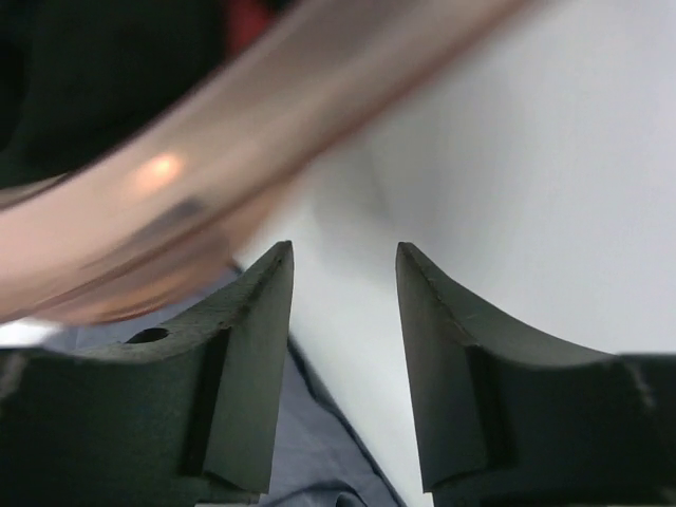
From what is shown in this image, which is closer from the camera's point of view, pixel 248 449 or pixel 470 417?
pixel 470 417

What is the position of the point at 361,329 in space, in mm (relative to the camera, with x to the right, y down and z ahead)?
(11, 56, 197)

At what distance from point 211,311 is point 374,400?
0.516 ft

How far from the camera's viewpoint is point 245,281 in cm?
10.4

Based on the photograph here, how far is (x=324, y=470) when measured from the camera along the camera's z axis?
0.230 m

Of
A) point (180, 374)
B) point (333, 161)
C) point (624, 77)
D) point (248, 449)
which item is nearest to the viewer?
point (180, 374)

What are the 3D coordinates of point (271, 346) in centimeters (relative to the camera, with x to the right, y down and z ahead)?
(-2.0, 3.6, 10.6)

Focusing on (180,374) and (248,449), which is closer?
(180,374)

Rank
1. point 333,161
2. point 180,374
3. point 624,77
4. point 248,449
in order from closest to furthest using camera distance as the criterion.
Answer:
point 180,374, point 248,449, point 624,77, point 333,161

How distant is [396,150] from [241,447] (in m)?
0.131

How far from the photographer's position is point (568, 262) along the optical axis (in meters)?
0.154

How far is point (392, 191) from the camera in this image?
0.174 metres

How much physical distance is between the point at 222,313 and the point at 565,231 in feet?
0.462

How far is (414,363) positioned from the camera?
0.351 feet

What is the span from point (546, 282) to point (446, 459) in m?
0.111

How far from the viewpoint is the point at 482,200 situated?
16.1 cm

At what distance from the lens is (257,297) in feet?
0.303

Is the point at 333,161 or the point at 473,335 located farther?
the point at 333,161

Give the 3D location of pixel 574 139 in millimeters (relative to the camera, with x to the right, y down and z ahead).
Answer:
(92, -32, 143)

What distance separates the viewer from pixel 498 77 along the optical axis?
0.147 metres

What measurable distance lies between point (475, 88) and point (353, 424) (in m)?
0.193

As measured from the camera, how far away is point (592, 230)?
5.84 inches

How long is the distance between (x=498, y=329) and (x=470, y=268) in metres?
0.104
